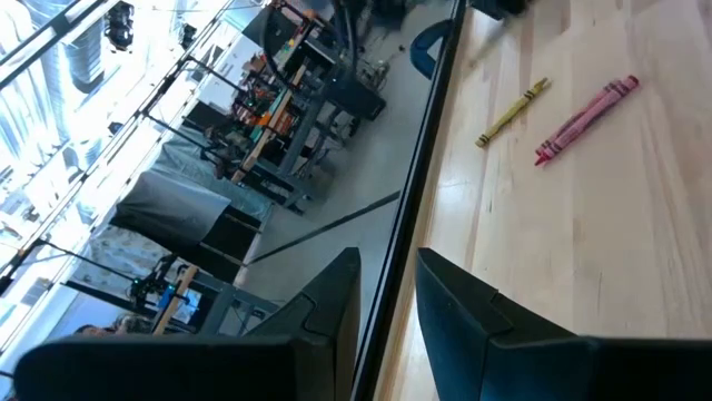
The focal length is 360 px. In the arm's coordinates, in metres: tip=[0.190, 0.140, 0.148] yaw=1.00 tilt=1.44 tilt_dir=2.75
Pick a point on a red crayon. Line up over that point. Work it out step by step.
Red crayon: at (552, 146)
Spot straight below the gripper: below the image
Gap right in the image ~ 0.052 m
Gap up in the image ~ 0.200 m
Image right, in the arm's axes = (cos(yaw), sin(yaw)) = (cos(1.00), sin(1.00)) = (0.540, 0.841)
Image up, in the arm's axes = (-sin(yaw), cos(yaw)) = (-0.841, 0.540)
Move = gap right * image right + gap up * image up = 0.052 * (0.540, 0.841) + 0.200 * (-0.841, 0.540) = (-0.140, 0.152) m
New position = tip + move = (0.190, 0.140) + (-0.140, 0.152) = (0.050, 0.292) m
Distance to move = sqrt((-0.140)**2 + 0.152**2) = 0.207 m
Lined up before moving (within 0.02 m)? 0.207 >= 0.02, so no
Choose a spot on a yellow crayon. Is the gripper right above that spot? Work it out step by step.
Yellow crayon: at (542, 84)
Spot straight below the gripper: below the image
Gap right in the image ~ 0.089 m
Gap up in the image ~ 0.281 m
Image right, in the arm's axes = (cos(yaw), sin(yaw)) = (cos(1.00), sin(1.00)) = (0.540, 0.841)
Image up, in the arm's axes = (-sin(yaw), cos(yaw)) = (-0.841, 0.540)
Move = gap right * image right + gap up * image up = 0.089 * (0.540, 0.841) + 0.281 * (-0.841, 0.540) = (-0.188, 0.227) m
New position = tip + move = (0.190, 0.140) + (-0.188, 0.227) = (0.002, 0.367) m
Distance to move = sqrt((-0.188)**2 + 0.227**2) = 0.295 m
Lined up (within 0.02 m)? 0.295 >= 0.02, so no
